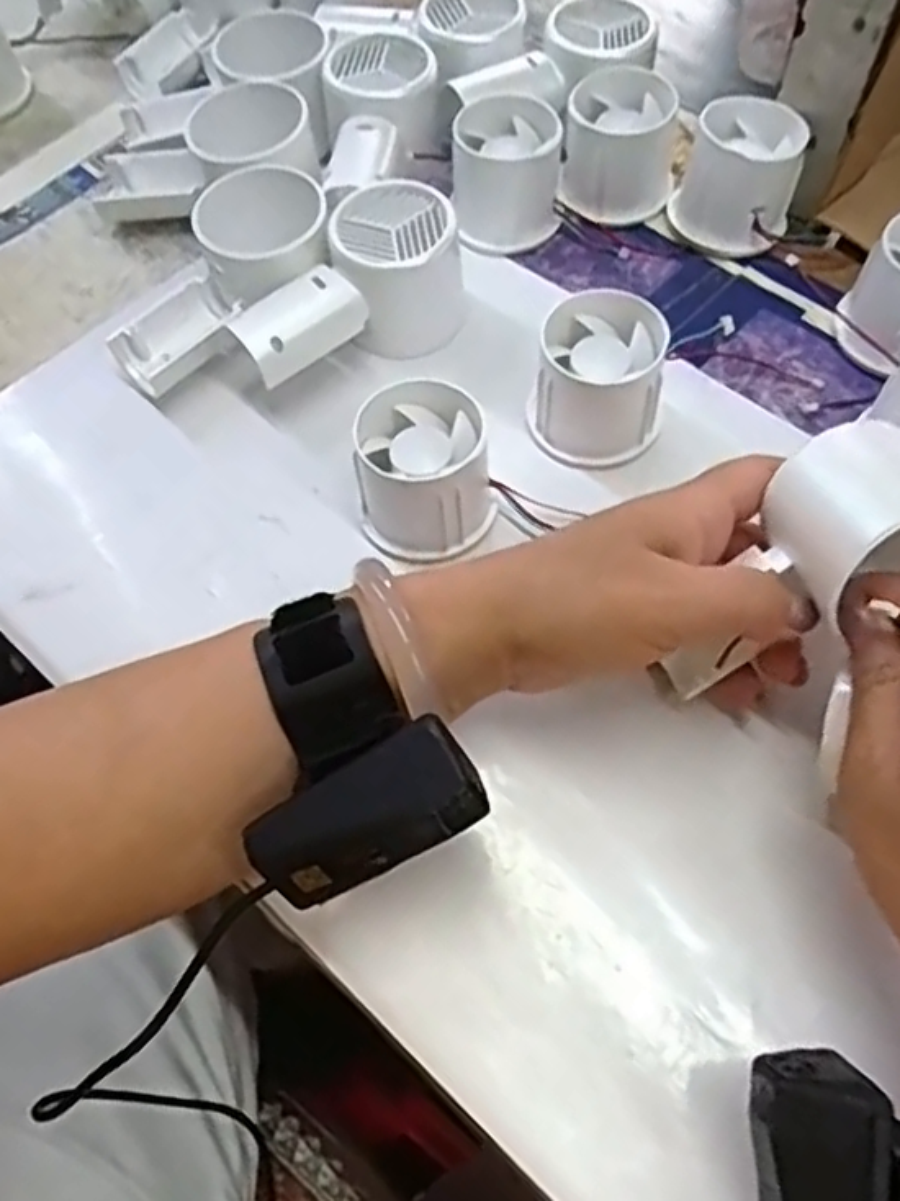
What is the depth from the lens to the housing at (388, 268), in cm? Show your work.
Edge pixels: (395, 178), (394, 359)
Actual size parallel to the image plane ≈ 8.3 cm
Size in the image = sqrt((395 - 394)^2 + (359 - 178)^2) = 181 px
Focal length ≈ 920 px
Distance from the camera = focal length * actual size / size in the image = 920 * 8.3 / 181 = 42.2 cm
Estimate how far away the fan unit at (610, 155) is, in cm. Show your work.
Edge pixels: (617, 65), (617, 226)
Actual size parallel to the image plane ≈ 8.0 cm
Size in the image = 226 - 65 = 161 px
Distance from the camera = focal length * actual size / size in the image = 920 * 8.0 / 161 = 45.7 cm
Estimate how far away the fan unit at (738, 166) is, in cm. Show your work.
Edge pixels: (767, 98), (714, 255)
Actual size parallel to the image plane ≈ 8.0 cm
Size in the image = sqrt((767 - 714)^2 + (255 - 98)^2) = 166 px
Distance from the camera = focal length * actual size / size in the image = 920 * 8.0 / 166 = 44.3 cm
